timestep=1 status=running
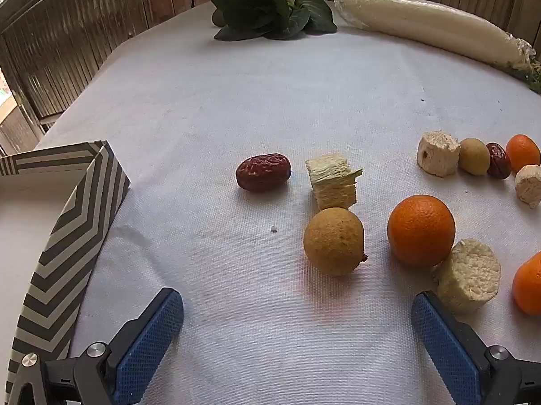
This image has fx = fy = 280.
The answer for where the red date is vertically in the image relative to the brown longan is up.
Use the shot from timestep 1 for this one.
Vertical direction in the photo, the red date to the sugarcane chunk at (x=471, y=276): down.
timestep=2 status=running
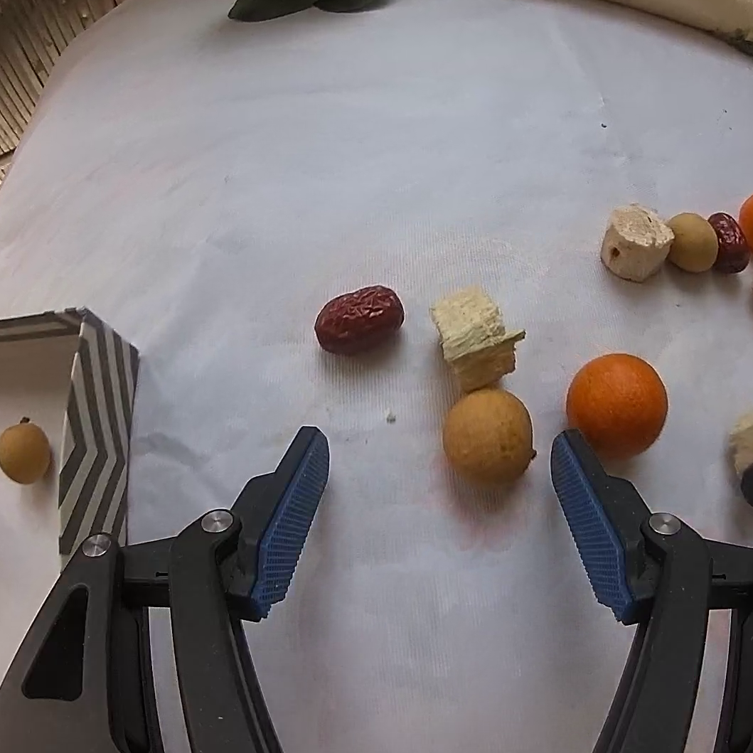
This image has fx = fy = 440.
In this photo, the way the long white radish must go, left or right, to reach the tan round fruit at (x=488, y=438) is left.
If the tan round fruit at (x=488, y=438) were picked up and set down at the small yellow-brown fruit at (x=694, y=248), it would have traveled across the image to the right.
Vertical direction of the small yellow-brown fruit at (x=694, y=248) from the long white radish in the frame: down
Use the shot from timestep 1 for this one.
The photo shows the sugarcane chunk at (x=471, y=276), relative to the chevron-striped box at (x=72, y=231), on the right.
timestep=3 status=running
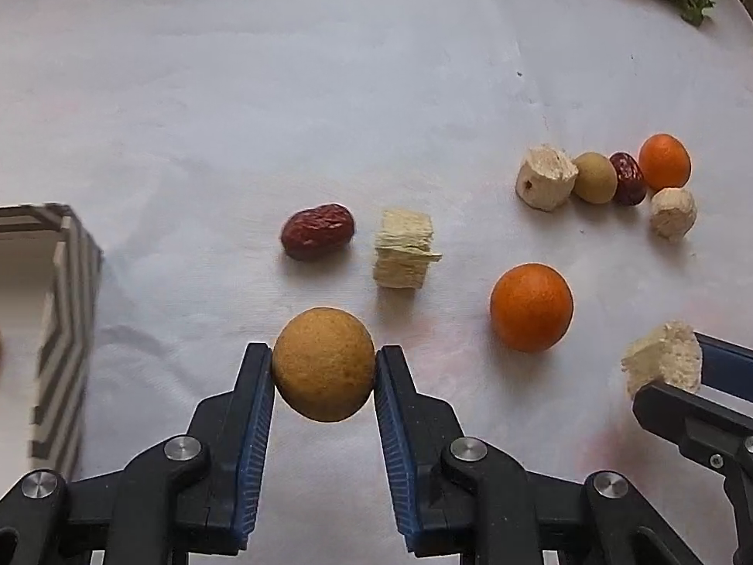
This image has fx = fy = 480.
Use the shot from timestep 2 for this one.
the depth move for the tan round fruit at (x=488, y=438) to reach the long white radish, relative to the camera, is farther
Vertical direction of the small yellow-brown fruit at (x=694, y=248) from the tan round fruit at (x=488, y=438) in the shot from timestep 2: up
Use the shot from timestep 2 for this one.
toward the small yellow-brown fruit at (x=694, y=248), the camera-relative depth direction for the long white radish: closer
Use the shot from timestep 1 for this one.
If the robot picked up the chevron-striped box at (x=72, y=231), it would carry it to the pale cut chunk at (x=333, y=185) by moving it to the right in the frame.
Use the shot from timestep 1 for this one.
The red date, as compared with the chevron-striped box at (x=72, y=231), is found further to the right in the image.
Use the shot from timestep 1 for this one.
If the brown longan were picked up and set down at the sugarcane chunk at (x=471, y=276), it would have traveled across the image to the right.
